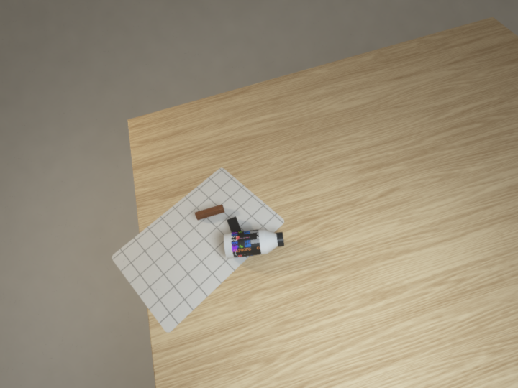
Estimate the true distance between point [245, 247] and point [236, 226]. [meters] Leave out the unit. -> 0.072
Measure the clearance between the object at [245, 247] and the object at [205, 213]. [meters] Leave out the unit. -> 0.067
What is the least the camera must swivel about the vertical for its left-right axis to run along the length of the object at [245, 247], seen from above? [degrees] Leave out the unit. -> 5
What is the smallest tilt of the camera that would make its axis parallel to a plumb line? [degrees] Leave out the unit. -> 31
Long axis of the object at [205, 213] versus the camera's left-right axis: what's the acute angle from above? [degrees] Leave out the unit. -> 16
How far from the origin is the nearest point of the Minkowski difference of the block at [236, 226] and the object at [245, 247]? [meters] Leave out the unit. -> 0.006
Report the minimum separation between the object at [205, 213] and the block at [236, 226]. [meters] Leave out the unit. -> 0.028
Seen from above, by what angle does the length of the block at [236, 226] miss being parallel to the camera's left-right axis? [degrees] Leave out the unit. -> 69
